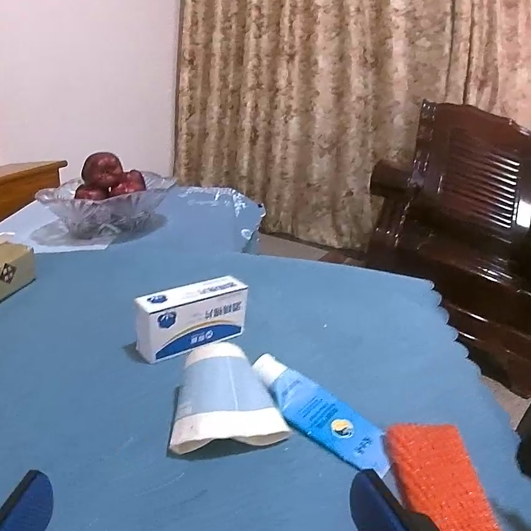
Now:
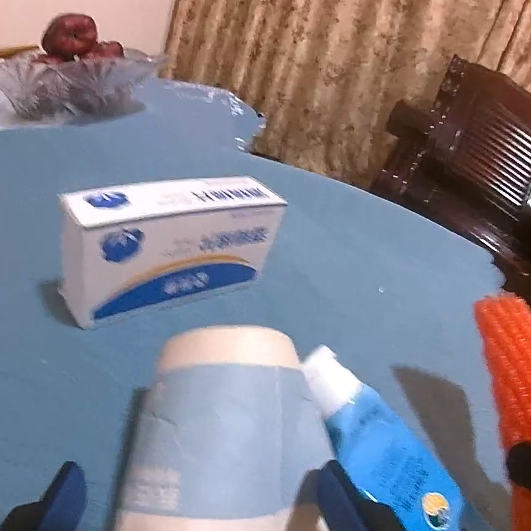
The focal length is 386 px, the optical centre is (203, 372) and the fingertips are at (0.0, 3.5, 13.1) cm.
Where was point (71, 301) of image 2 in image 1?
[143, 351]
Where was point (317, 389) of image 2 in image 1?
[262, 373]
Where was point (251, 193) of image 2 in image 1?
[228, 285]
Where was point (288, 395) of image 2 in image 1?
[239, 369]
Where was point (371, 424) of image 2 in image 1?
[296, 388]
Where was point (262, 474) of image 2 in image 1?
[226, 396]
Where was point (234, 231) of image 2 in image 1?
[222, 307]
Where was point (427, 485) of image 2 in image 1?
[337, 416]
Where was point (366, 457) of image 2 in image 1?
[293, 404]
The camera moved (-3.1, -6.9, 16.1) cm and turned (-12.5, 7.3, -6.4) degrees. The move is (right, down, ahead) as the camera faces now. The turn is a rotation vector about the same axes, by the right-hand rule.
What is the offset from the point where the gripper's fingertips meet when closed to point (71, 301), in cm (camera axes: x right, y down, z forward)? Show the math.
Same point in image 1: (143, 351)
Lens distortion: too large to triangulate
Depth by eye ≈ 16.6 cm
Right of the camera ≈ -6.0 cm
Down from the camera ≈ -3.2 cm
Offset = (right, down, depth) - fingertips = (-6.0, -3.2, 16.6) - (0.0, 3.5, 13.1) = (-6.0, -6.7, 3.5) cm
Between the fingers? no
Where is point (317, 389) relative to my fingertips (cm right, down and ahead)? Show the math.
Same point in image 1: (262, 373)
Lens distortion: small
Without the rotation = (262, 373) rotated by (12.5, -7.3, 6.4) degrees = (217, 292)
Parallax in x = 217 - 317 = -100 px
Pixels from centre = 217 - 203 = 14 px
Depth = (focal length · move right - pixels from centre · move ahead) / parallax = (386 · (-3.1) - 14 · 16.1) / (-100) = (-1196.6 - 225.4) / (-100) = -1422 / (-100) = 14.2 cm
Right of the camera = (x - centre x) · depth / focal length = (317 - 203) · 14.2 / 386 = 4.2 cm
Down from the camera = (y - centre y) · depth / focal length = (389 - 372) · 14.2 / 386 = 0.6 cm
Offset = (right, down, depth) - fingertips = (4.2, 0.6, 14.2) - (0.0, 3.5, 13.1) = (4.2, -2.9, 1.1) cm
Between the fingers? no
